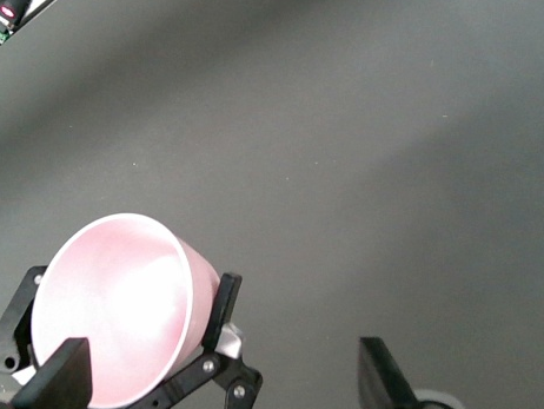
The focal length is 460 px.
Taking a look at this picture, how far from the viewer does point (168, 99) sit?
599mm

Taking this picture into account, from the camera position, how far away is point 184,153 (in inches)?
24.01

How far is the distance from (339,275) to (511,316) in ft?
0.730

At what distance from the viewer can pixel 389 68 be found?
0.561m

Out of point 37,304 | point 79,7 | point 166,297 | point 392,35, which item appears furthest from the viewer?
point 79,7

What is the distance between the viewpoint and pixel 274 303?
634 mm

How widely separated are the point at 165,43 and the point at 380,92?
0.933ft

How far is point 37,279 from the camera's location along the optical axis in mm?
218

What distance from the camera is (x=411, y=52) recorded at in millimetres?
555

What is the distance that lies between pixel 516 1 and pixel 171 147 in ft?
1.490

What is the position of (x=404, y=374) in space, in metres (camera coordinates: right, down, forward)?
(0.178, 0.229, 0.631)

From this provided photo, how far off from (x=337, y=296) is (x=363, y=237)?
0.088m

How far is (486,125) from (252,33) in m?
0.309

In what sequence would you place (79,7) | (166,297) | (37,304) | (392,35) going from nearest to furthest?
(37,304)
(166,297)
(392,35)
(79,7)

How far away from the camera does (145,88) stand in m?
0.600

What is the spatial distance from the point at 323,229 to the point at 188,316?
0.440 m

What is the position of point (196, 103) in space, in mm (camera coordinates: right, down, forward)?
(-101, -134, 596)

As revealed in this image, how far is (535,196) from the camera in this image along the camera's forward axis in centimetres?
57.1

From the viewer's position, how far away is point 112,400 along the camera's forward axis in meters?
0.186

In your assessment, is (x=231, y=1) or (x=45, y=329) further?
(x=231, y=1)

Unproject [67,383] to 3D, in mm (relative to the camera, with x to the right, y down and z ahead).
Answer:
(-60, 53, 132)

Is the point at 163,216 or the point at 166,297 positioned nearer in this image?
the point at 166,297

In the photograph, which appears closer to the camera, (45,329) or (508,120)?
(45,329)
